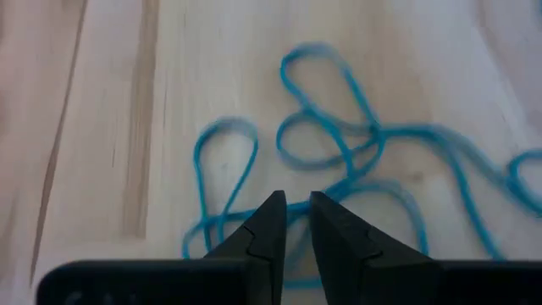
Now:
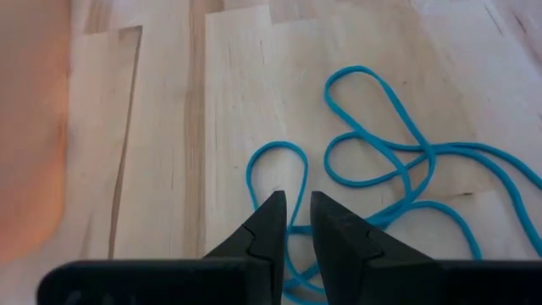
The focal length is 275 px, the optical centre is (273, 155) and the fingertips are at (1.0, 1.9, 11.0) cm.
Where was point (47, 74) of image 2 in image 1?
out of view
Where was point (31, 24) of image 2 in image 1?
out of view
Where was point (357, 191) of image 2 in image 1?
[306, 170]
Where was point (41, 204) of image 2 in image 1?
out of view
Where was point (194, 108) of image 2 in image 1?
[143, 76]
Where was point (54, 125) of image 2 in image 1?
out of view
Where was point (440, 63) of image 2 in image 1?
[400, 43]
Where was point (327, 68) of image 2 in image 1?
[286, 42]
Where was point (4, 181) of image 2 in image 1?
out of view
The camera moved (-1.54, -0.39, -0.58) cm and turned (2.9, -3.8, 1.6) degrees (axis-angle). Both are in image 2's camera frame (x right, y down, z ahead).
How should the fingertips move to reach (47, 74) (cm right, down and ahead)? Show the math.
Match in image 1: out of view, so can't triangulate
Depth ≈ 15.3 cm
Right of the camera = (x - centre x) × depth / focal length = (47 - 273) × 15.3 / 275 = -12.6 cm
Down from the camera = (y - centre y) × depth / focal length = (74 - 155) × 15.3 / 275 = -4.5 cm
From the fingertips = (right, down, depth) - fingertips = (-12.6, -4.5, 15.3) - (1.0, 1.9, 11.0) = (-13.6, -6.4, 4.3) cm
If I closed now, would that point be between the fingertips? no
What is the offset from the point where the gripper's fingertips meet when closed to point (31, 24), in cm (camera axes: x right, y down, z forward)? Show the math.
Match in image 1: out of view, so can't triangulate
Depth ≈ 15.0 cm
Right of the camera = (x - centre x) × depth / focal length = (31 - 273) × 15.0 / 275 = -13.2 cm
Down from the camera = (y - centre y) × depth / focal length = (24 - 155) × 15.0 / 275 = -7.1 cm
From the fingertips = (right, down, depth) - fingertips = (-13.2, -7.1, 15.0) - (1.0, 1.9, 11.0) = (-14.2, -9.0, 4.0) cm
If I closed now, would that point be between the fingertips? no
